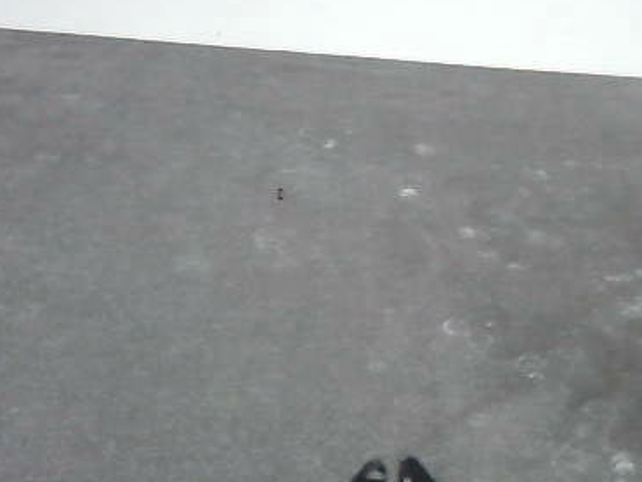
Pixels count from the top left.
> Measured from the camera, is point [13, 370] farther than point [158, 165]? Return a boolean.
False
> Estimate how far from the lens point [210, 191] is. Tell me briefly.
It's roughly 470 mm from the lens.
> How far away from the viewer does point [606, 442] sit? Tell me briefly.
That's 296 mm.
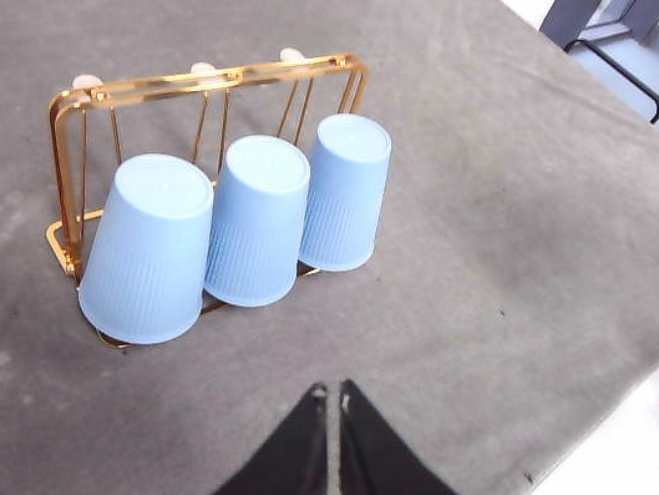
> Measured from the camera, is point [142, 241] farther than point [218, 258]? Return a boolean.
False
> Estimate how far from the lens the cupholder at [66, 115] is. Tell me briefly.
It's roughly 332 mm from the lens.
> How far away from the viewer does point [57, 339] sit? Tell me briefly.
That's 416 mm.
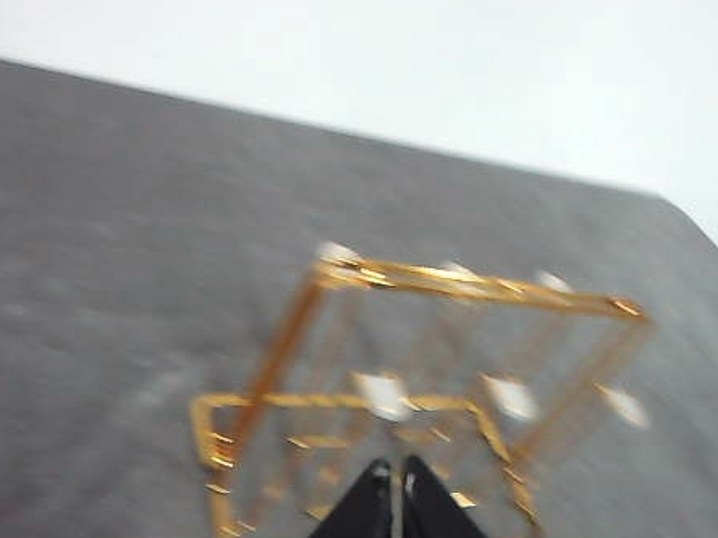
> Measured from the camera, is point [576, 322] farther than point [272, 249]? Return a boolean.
True
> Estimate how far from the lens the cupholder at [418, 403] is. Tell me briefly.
It's roughly 563 mm from the lens.
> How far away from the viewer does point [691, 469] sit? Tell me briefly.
That's 650 mm.
